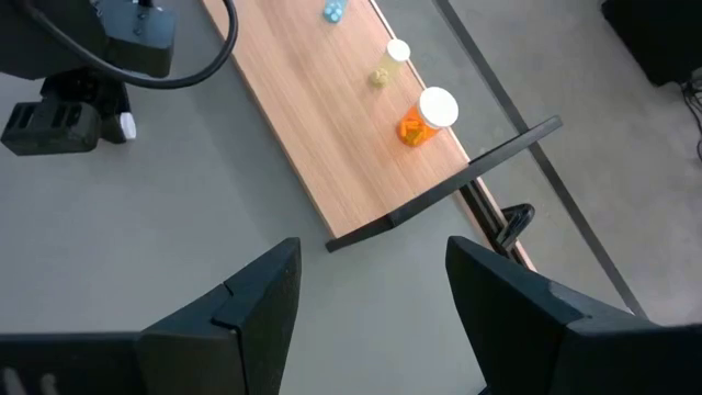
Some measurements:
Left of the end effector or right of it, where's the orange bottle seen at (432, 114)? right
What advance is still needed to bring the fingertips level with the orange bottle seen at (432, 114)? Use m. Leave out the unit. 0.272
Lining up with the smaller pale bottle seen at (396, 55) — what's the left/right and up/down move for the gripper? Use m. right by 0.039; up by 0.062
